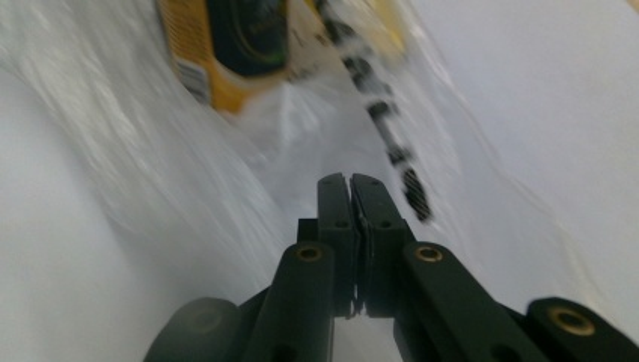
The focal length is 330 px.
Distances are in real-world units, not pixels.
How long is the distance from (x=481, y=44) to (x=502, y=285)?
6.12 inches

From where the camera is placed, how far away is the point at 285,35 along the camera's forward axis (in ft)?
0.441

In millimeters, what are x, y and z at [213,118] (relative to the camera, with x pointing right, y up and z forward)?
(-54, 32, 167)

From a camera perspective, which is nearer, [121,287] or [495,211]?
[121,287]

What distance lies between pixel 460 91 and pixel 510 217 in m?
0.082

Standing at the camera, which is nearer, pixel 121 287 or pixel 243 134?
pixel 121 287

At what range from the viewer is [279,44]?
13.5 cm

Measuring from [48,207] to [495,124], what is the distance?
0.781 ft

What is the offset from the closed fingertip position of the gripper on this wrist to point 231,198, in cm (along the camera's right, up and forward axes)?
(-5.0, -0.2, 4.4)

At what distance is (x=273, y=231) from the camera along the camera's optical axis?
6.00 inches

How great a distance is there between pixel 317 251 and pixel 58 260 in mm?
130

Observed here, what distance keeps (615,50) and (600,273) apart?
0.554ft

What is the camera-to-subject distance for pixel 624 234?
0.612ft

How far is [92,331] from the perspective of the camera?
131 mm

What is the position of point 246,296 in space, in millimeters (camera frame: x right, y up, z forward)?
(-32, -51, 143)

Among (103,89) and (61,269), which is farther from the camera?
(103,89)

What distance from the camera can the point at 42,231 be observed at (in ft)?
0.461

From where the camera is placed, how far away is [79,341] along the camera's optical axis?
0.422 ft

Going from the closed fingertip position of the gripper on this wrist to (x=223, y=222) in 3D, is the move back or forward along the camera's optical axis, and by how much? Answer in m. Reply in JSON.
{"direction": "forward", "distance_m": 0.038}

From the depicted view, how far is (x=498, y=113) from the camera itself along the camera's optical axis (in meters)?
0.202

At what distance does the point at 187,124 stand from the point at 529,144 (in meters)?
0.197

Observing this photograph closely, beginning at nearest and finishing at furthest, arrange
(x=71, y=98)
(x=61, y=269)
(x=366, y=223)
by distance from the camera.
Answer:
1. (x=366, y=223)
2. (x=61, y=269)
3. (x=71, y=98)

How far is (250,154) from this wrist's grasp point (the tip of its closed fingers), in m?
0.070

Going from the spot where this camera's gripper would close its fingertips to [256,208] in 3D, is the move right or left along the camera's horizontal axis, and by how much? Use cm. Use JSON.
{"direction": "left", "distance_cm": 3.8}

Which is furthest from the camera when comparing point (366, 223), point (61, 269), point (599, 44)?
point (599, 44)

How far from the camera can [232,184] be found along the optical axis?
16.0cm

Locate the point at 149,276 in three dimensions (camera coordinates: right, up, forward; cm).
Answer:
(-7.3, -4.1, 14.0)
